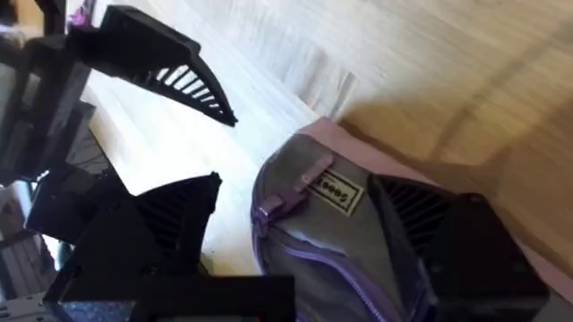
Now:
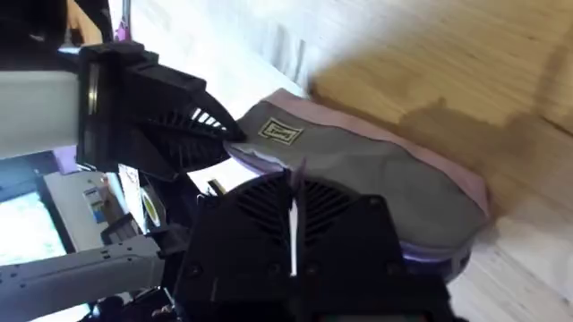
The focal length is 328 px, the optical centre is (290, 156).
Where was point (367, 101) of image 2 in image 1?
[437, 165]
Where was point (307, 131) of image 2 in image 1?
[365, 198]
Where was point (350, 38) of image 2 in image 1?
[427, 84]
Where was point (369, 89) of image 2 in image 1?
[443, 152]
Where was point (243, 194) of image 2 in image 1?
on the gripper
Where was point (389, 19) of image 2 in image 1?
[497, 70]
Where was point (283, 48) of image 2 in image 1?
[319, 78]
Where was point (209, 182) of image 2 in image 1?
hidden
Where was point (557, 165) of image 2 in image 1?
out of view
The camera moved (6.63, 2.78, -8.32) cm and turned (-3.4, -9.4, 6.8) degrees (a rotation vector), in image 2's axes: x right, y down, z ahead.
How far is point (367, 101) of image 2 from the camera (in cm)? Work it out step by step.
In image 1: (437, 165)
Lens distortion: small
Corrected for the turn = (437, 165) rotated by (3.4, 9.4, -6.8) degrees = (506, 123)
Disparity in x = 506 - 367 = 139 px
Pixels from centre = 506 - 290 = 216 px
Depth = (focal length * move right - pixels from centre * move ahead) / disparity = (328 * 6.63 - 216 * (-8.32)) / 139 = (2174.64 - (-1797.12)) / 139 = 3971.76 / 139 = 28.6 cm
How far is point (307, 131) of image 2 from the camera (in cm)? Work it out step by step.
In image 1: (365, 198)
Lens distortion: small
Corrected for the turn = (365, 198) rotated by (3.4, 9.4, -6.8) degrees = (427, 167)
Disparity in x = 427 - 307 = 120 px
Pixels from centre = 427 - 290 = 137 px
Depth = (focal length * move right - pixels from centre * move ahead) / disparity = (328 * 6.63 - 137 * (-8.32)) / 120 = (2174.64 - (-1139.84)) / 120 = 3314.48 / 120 = 27.6 cm
